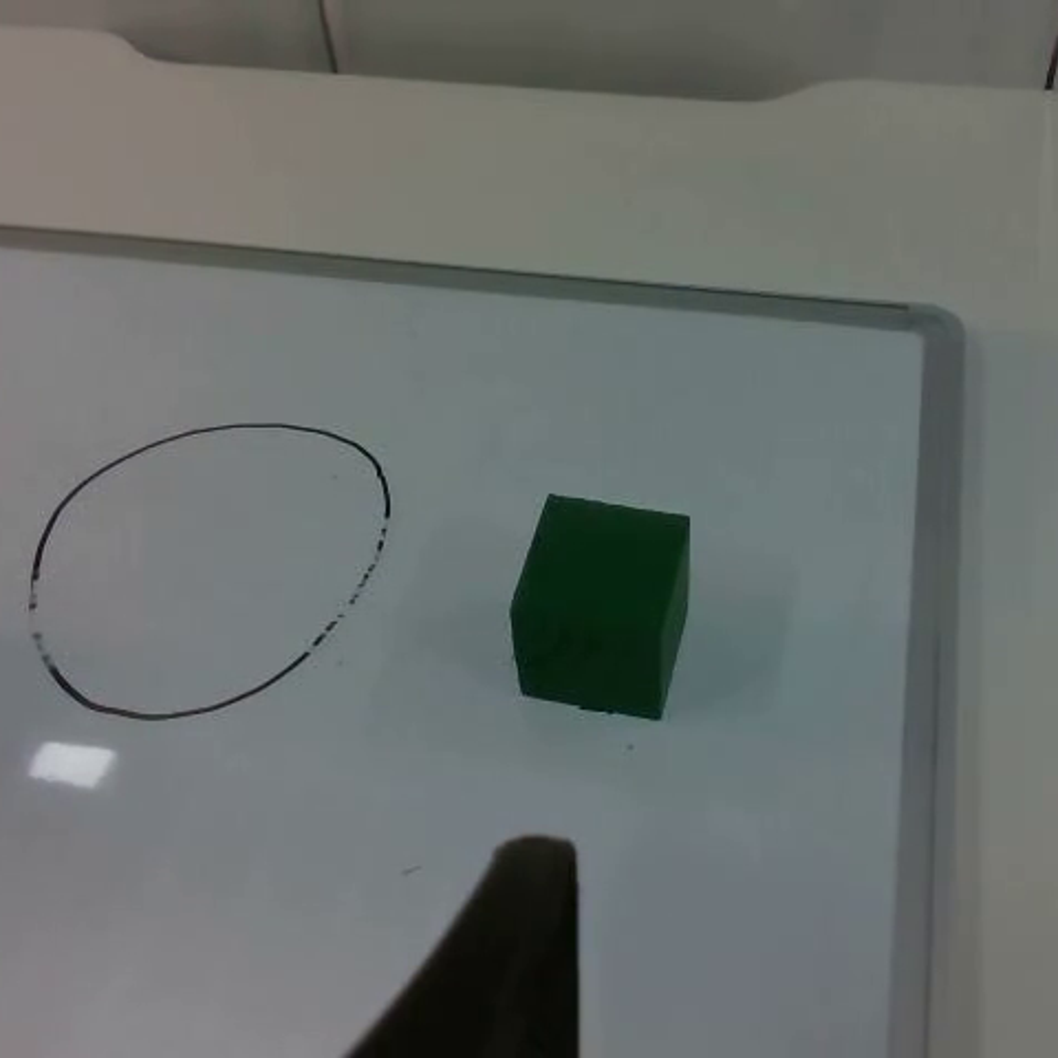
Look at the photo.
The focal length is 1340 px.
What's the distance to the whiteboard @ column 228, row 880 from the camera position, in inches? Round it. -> 16 in
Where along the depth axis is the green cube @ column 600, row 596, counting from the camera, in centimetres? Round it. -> 41 cm
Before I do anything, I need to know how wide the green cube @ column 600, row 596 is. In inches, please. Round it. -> 2 in
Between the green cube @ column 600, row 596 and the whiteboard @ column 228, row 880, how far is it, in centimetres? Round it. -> 14 cm
